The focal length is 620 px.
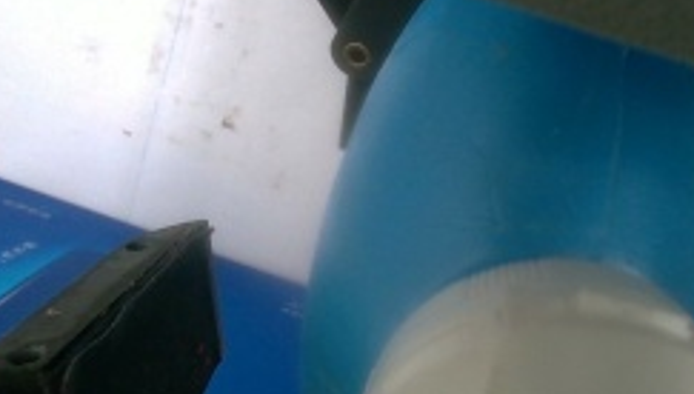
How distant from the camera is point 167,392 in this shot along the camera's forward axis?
8.8 centimetres

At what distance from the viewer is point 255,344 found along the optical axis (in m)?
0.297

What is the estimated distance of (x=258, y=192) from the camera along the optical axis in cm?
36.1

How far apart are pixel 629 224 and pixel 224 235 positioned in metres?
0.325

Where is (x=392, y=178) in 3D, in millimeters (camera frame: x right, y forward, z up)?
(6, 72, 2)

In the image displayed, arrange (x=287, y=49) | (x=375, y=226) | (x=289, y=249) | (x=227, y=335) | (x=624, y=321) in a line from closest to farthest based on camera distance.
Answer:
(x=624, y=321) → (x=375, y=226) → (x=227, y=335) → (x=287, y=49) → (x=289, y=249)

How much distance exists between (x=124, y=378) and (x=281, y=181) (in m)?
0.282

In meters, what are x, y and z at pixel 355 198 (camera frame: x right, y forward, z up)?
(0.001, 0.077, 0.000)

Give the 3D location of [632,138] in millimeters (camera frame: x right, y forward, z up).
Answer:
(31, 65, 6)

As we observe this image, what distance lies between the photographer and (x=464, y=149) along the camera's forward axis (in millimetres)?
68

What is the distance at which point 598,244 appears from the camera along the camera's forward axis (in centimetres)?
6.2

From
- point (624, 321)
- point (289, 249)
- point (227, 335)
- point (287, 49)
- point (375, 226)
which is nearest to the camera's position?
point (624, 321)

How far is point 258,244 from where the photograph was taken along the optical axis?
0.369m

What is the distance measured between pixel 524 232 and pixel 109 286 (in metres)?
0.052

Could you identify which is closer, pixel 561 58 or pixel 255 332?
pixel 561 58

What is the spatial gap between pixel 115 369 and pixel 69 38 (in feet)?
1.062

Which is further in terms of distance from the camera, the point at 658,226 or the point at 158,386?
the point at 158,386

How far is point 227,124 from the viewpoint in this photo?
353 mm

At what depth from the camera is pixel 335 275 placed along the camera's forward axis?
0.079m

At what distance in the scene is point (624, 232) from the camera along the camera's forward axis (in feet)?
0.206

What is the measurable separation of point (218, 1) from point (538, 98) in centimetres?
29.9

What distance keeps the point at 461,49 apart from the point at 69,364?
54 mm

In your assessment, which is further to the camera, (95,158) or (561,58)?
(95,158)
